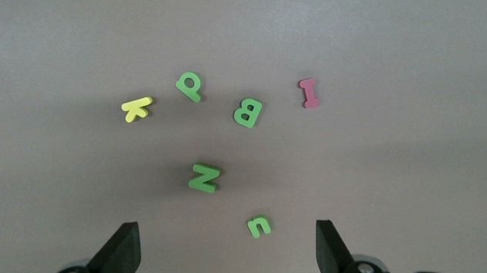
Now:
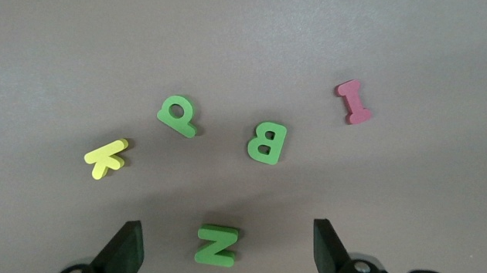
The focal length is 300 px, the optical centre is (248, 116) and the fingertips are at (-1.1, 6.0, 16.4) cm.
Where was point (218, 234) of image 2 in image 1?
[206, 170]
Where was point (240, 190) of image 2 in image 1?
[225, 142]
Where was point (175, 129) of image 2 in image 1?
[186, 95]
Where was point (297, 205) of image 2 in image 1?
[263, 158]
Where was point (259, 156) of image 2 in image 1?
[241, 121]
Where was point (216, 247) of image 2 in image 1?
[203, 178]
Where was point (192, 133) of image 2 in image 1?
[198, 99]
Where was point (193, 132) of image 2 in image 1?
[198, 98]
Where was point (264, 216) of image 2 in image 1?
[239, 162]
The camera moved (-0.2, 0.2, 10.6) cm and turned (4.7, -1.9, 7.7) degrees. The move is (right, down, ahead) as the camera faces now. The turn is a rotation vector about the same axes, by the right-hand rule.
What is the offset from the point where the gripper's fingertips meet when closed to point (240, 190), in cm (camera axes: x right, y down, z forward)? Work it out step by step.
Match in image 1: (225, 142)
Lens distortion: small
With the camera's turn undone = (225, 142) rotated by (-4.7, 1.9, -7.7) degrees = (240, 169)
Shift in y = 169 - 190 = -21 px
Pixels from centre = 169 - 116 = 53 px
Depth = (focal length × move down - pixels from centre × move ahead) / shift = (300 × 0.2 - 53 × 10.6) / (-21) = (60 - 561.8) / (-21) = -501.8 / (-21) = 23.9 cm
Right of the camera = (x - centre x) × depth / focal length = (240 - 248) × 23.9 / 300 = -0.6 cm
Down from the camera = (y - centre y) × depth / focal length = (190 - 116) × 23.9 / 300 = 5.9 cm
Offset = (right, down, depth) - fingertips = (-0.6, 5.9, 23.9) - (-1.1, 6.0, 16.4) = (0.5, -0.1, 7.5) cm
Between the fingers? no
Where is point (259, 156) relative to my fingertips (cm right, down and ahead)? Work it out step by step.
Match in image 1: (241, 121)
Lens distortion: small, but the shift is too small to rely on once the turn is undone
Depth by eye ≈ 22.5 cm
Right of the camera = (x - centre x) × depth / focal length = (259 - 248) × 22.5 / 300 = 0.8 cm
Down from the camera = (y - centre y) × depth / focal length = (156 - 116) × 22.5 / 300 = 3.0 cm
Offset = (right, down, depth) - fingertips = (0.8, 3.0, 22.5) - (-1.1, 6.0, 16.4) = (1.9, -3.0, 6.1) cm
Between the fingers? no
